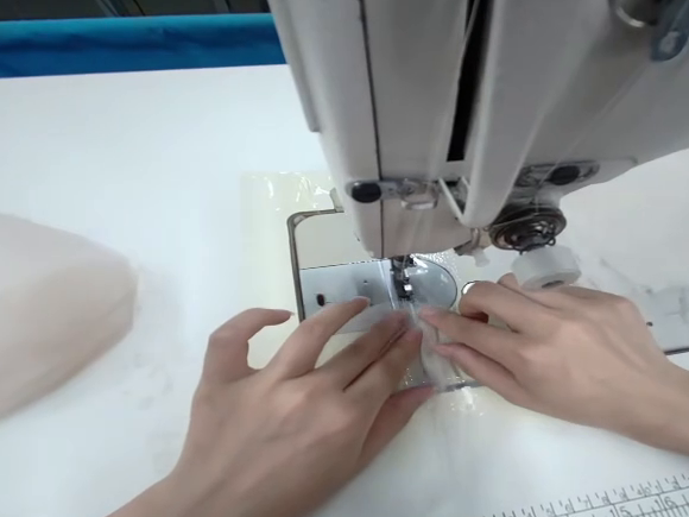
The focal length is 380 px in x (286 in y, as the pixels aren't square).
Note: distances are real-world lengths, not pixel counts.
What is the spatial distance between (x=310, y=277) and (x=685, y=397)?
22.5cm

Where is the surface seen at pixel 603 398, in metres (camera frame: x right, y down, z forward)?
(0.115, 0.081, 0.140)

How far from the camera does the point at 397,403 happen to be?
178 mm

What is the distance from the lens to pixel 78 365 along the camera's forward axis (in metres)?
0.23

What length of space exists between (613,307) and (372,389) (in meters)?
0.13

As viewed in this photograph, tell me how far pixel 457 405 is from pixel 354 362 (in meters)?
0.07

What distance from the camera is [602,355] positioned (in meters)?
0.14

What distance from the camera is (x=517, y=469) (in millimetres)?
161

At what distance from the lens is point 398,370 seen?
18.3 cm

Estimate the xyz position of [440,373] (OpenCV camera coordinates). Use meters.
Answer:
(0.053, 0.085, 0.199)

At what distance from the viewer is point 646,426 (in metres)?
0.14

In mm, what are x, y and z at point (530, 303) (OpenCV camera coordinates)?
(86, 26, 164)

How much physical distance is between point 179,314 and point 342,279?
0.10 metres

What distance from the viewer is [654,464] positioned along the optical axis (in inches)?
5.95

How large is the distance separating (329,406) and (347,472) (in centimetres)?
4.3

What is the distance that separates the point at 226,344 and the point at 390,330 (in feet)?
0.29

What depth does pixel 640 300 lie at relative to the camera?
21.5cm

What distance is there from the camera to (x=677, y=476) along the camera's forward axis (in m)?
0.14
